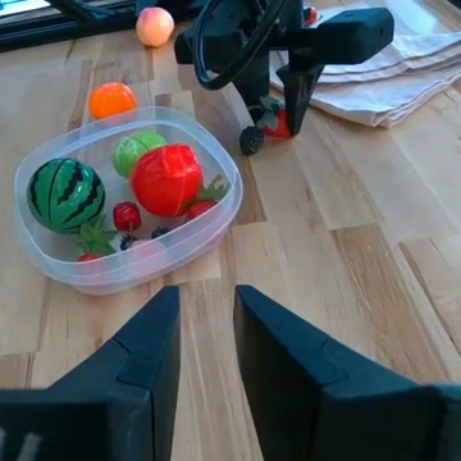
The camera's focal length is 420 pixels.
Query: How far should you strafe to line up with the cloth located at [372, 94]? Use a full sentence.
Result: To line the gripper up with the cloth, it needs to move 190 mm right.
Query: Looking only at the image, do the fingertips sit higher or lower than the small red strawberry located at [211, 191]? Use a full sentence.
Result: The fingertips are lower in the image.
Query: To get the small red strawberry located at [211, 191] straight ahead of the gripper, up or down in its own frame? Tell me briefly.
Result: You'd move down.
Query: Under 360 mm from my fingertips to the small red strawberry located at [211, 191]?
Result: yes
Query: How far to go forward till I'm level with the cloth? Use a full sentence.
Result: The along-axis distance from the fingertips to the cloth works out to 350 mm.
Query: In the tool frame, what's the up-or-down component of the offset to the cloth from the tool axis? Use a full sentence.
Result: Measured in the wrist cam image, the cloth's vertical distance from the end effector's aim line is 41 mm up.
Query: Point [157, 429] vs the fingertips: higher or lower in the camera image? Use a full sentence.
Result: Point [157, 429] is lower in the camera image.
